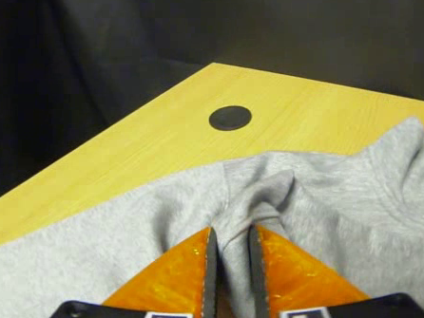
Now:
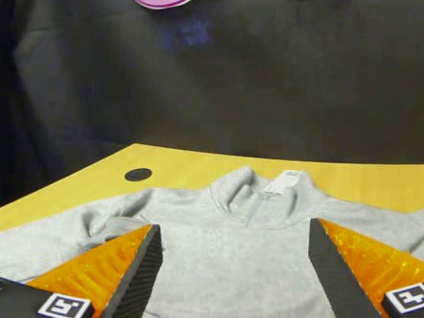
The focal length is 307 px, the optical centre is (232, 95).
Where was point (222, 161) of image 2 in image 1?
[355, 99]
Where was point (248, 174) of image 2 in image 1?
[420, 133]
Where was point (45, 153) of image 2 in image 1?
[91, 79]
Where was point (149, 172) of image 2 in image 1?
[247, 114]
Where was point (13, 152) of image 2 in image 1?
[51, 83]
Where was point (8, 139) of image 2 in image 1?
[43, 68]
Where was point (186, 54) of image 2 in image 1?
out of view
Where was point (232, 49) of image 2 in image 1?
out of view
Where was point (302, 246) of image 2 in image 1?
out of view
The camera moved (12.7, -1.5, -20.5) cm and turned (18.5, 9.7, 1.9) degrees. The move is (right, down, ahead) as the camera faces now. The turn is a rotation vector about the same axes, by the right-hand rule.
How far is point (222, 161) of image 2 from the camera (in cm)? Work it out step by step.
In image 1: (355, 99)
Lens distortion: too large to triangulate
Estimated depth ≈ 62.4 cm
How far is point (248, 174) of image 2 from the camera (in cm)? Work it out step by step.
In image 1: (420, 133)
Lens distortion: too large to triangulate
Estimated depth ≈ 49.0 cm
